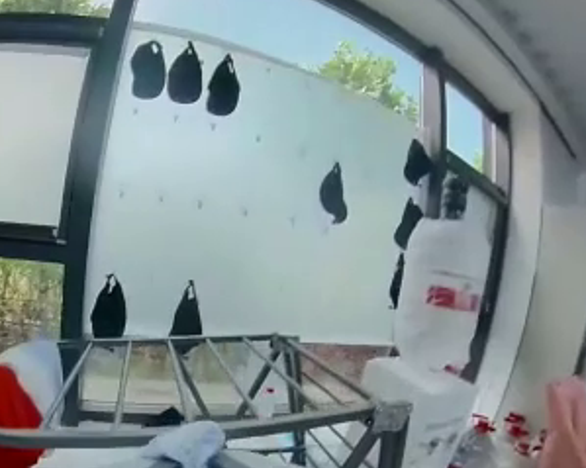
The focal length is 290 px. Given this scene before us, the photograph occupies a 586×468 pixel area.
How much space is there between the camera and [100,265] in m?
0.916

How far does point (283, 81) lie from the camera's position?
4.388 ft

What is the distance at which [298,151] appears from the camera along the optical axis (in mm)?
1358

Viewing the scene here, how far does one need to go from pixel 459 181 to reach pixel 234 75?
91.4cm

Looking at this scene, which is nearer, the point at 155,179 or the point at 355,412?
the point at 355,412

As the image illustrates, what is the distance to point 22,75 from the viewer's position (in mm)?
769

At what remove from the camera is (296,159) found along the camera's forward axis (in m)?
1.350

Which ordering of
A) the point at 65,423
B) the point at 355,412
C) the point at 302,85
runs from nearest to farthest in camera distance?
the point at 355,412
the point at 65,423
the point at 302,85

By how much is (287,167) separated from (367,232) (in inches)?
20.69

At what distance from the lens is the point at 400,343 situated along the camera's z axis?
3.127ft

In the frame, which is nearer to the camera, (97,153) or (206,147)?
(97,153)

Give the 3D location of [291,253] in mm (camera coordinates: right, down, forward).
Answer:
(-7, 83, 1322)

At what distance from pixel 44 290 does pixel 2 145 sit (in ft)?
1.826

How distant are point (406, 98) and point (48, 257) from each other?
77.44 inches

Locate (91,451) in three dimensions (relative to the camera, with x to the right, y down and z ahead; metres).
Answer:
(-0.616, 0.693, 0.626)

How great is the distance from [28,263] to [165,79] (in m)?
0.863

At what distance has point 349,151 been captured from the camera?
4.933ft

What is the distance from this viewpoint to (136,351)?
974 mm

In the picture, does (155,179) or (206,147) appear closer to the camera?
(155,179)

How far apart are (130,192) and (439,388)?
1.200m

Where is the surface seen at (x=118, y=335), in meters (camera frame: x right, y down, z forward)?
(-0.629, 0.361, 0.907)

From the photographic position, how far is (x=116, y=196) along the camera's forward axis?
963 millimetres

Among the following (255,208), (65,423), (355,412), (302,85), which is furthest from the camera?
(302,85)
